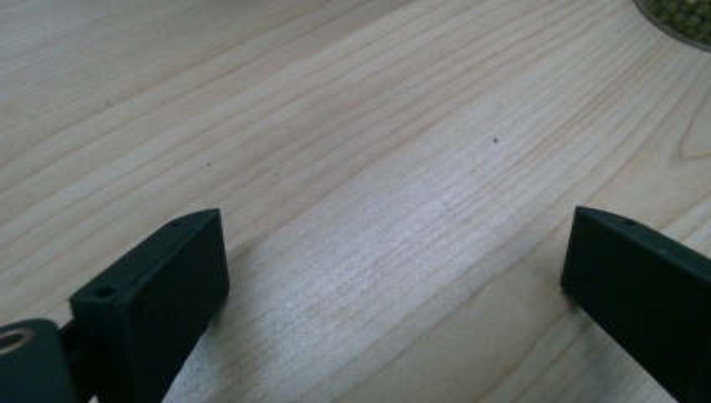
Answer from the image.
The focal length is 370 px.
**camera to point (49, 27) distance pls
Reply in plain English.**
Close to 6.3 inches.

**What's the distance from my viewpoint to point (322, 106)? Reply in plain English.**
I'd estimate 5.3 inches.

**Now find how far point (406, 262) is from point (146, 93). Reply in plain English.**
They're about 4.6 inches apart.

**How much farther away does point (128, 103) sit than point (406, 262)? Reply in plain English.**
Estimated 1.3 inches.

**What's the straight distance from point (322, 106) over to point (44, 244)? Reply in plain English.**
Around 3.9 inches, point to point.

**I'm trying to tell which is farther from the camera, point (44, 244) or point (146, 93). Reply in plain English.**
Farther: point (146, 93)

**How far is point (426, 146) from where the picture was taken? Reply in plain English.**
It's about 4.9 inches away.

